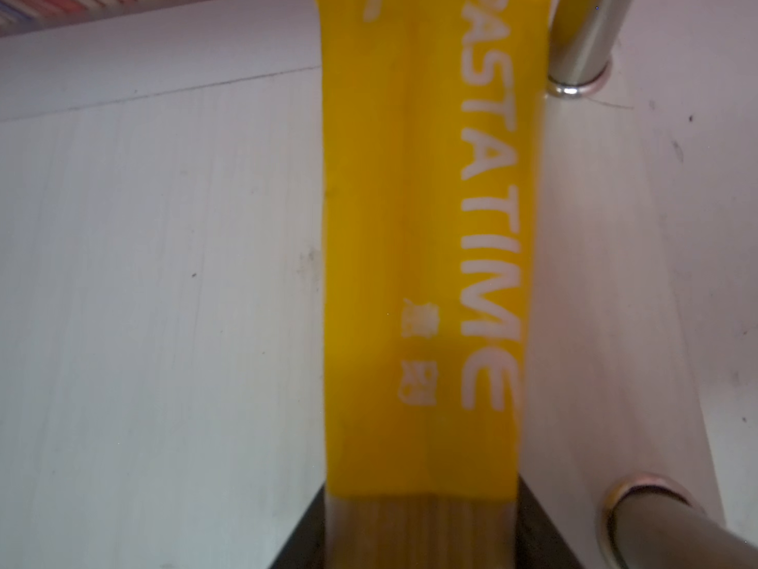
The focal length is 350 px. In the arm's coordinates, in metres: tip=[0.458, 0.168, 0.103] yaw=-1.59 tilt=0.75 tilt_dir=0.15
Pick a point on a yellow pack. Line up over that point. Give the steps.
Yellow pack: at (434, 44)
Spot straight below the gripper: (411, 480)
Offset right in the picture ≈ 0.012 m
Offset up in the picture ≈ 0.090 m
Picture right, in the arm's axes = (cos(yaw), sin(yaw)) = (cos(-1.59), sin(-1.59)) = (-0.019, -1.000)
Picture up, in the arm's axes = (-sin(yaw), cos(yaw)) = (1.000, -0.019)
Move = offset right × picture right + offset up × picture up = 0.012 × (-0.019, -1.000) + 0.090 × (1.000, -0.019) = (0.090, -0.014) m
Goal = tip + move = (0.458, 0.168) + (0.090, -0.014) = (0.548, 0.154) m
Distance to move = √(0.090² + (-0.014)²) = 0.091 m
Lined up before the move (within 0.02 m)? 0.091 ≥ 0.02, so no
